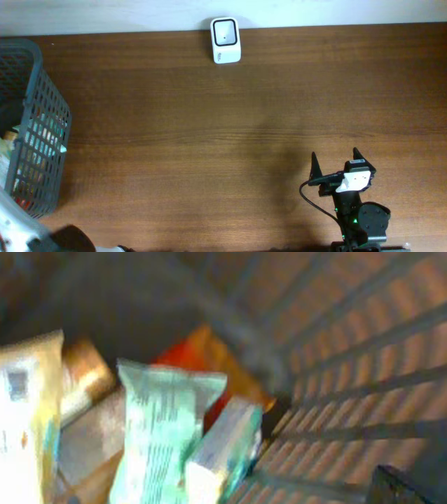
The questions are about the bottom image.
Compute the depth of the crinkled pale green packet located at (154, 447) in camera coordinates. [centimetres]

Around 33.0 cm.

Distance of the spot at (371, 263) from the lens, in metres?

Around 0.283 m.

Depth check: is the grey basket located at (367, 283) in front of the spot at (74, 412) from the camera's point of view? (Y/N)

Y.

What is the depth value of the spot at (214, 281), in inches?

Around 16.6 in.

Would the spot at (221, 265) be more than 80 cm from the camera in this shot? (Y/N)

N.

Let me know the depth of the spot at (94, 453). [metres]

Around 0.357 m.

